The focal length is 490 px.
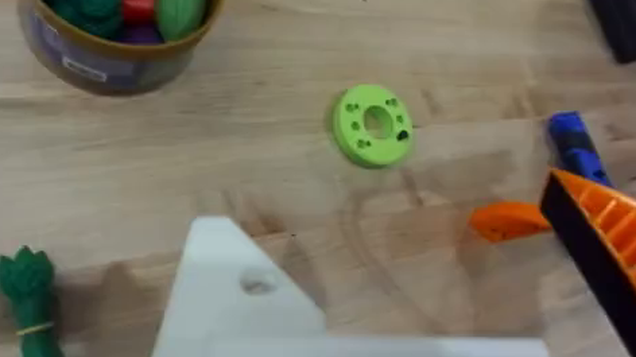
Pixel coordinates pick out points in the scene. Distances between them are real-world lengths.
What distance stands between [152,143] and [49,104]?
83 mm

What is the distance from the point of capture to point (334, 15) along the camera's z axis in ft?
1.78

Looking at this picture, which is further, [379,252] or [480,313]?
[480,313]

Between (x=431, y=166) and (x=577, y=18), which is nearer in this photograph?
(x=431, y=166)

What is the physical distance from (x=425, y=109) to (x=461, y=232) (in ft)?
0.47

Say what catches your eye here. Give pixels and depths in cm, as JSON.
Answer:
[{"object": "holder", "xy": [111, 49], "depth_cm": 32.5}]

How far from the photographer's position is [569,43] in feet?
2.40

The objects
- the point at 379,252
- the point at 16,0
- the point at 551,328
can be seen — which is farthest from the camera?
the point at 551,328

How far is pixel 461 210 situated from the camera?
54.6 cm

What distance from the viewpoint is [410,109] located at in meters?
0.55

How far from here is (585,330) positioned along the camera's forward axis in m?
0.58

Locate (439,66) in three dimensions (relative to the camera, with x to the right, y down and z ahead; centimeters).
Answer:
(14.9, -13.7, 59.4)

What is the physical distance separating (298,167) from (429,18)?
28.4 cm

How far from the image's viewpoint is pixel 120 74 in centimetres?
36.4

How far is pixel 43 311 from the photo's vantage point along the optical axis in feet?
1.08

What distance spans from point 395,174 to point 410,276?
0.349 feet

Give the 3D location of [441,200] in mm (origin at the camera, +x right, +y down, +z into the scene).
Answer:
(135, 23, 537)

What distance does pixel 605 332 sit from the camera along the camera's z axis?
0.60m
